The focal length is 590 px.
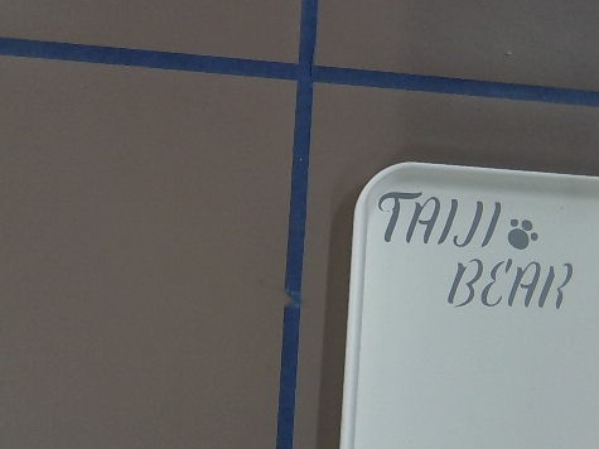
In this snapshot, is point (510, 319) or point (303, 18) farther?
point (510, 319)

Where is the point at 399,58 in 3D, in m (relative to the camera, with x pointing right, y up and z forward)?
(0.061, 0.101, 0.363)

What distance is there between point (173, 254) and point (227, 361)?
0.072m

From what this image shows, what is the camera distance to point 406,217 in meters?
0.363

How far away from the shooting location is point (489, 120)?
37.4cm

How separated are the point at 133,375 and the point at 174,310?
44 mm

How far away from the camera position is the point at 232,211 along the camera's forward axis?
346mm

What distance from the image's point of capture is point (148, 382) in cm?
33.9

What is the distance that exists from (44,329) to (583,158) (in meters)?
0.347

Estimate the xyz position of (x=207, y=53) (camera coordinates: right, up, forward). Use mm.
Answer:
(-54, 101, 343)

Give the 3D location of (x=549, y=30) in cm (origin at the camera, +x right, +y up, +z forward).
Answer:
(15.7, 12.2, 38.0)

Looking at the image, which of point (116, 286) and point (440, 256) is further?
point (440, 256)

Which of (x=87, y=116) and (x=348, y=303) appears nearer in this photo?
(x=87, y=116)

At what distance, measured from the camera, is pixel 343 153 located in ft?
1.173

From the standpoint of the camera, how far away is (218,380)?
0.346 m

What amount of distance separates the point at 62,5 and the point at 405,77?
206 millimetres

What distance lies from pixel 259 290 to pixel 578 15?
0.266 m

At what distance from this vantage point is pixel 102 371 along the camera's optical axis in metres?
0.334

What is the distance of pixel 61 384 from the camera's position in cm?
33.0

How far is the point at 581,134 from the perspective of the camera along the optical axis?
1.263ft
